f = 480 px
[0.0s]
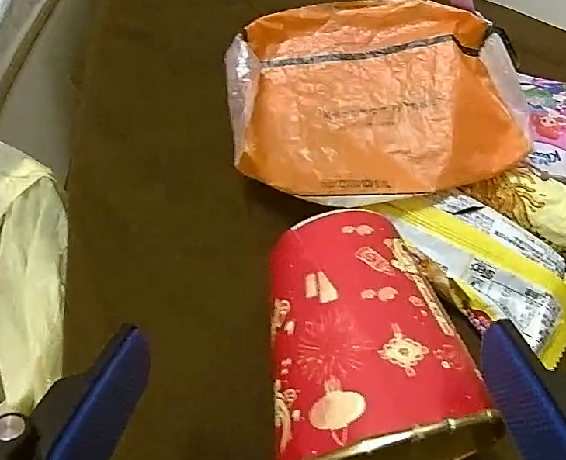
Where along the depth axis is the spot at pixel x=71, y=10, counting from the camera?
841mm

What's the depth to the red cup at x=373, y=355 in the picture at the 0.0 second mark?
119mm

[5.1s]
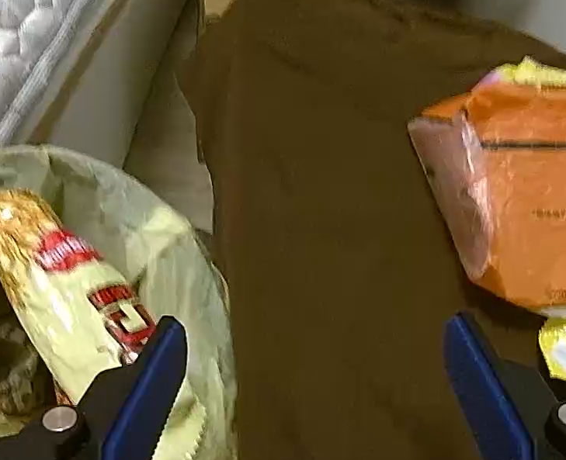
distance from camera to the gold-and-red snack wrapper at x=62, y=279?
168mm

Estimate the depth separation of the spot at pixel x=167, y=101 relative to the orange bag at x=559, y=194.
810mm

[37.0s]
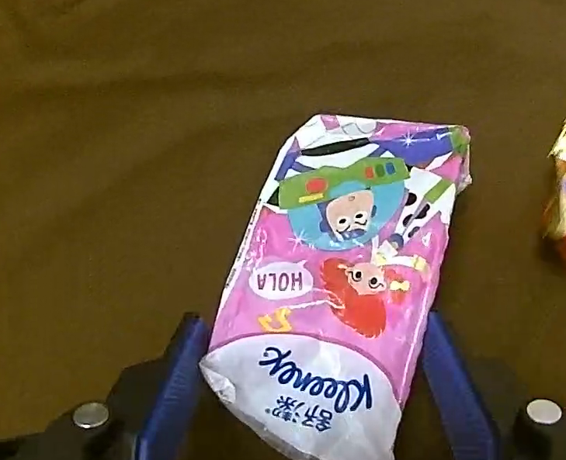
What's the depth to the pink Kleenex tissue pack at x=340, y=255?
127mm

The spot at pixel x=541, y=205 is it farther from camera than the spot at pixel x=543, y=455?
Yep

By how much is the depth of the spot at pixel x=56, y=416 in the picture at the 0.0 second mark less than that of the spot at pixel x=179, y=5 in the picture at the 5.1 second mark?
1022mm

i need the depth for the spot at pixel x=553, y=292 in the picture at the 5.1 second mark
182mm

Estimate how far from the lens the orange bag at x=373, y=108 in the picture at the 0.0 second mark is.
225mm

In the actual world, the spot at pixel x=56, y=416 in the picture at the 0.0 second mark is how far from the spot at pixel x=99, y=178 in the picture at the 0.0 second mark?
159mm

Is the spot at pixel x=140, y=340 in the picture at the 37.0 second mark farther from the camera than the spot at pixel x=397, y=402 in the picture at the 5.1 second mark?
Nope

